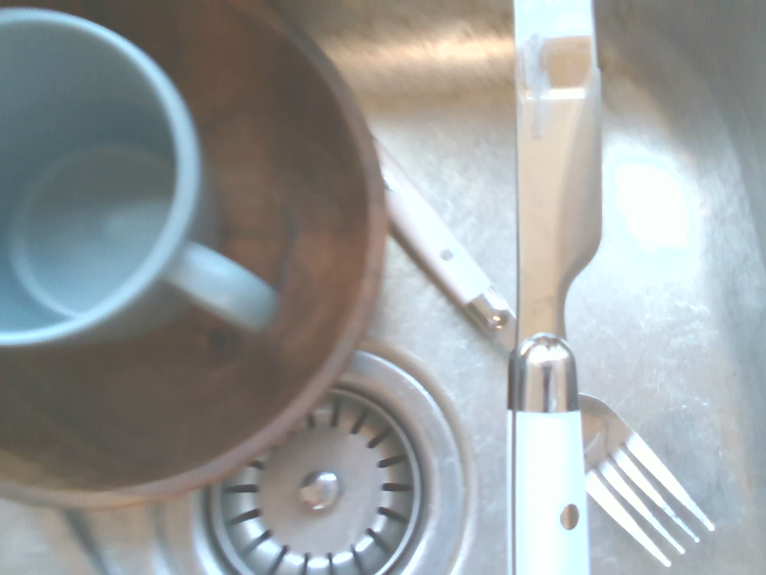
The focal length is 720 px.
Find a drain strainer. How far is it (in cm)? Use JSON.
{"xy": [322, 488], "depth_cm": 27.5}
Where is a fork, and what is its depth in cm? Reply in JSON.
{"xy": [640, 473], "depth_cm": 26.7}
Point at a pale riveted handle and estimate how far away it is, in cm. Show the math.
Location: (436, 247)
Edges: (418, 263), (454, 235)
Span in the image = √((454 − 418)² + (263 − 235)²) = 46 px
Real span ≈ 1.8 cm
Distance from the camera = focal length × real span ÷ span in the image = 720 × 1.8 ÷ 46 = 28.2 cm
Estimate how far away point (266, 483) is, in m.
0.275
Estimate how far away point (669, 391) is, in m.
0.273
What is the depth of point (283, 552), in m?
0.269
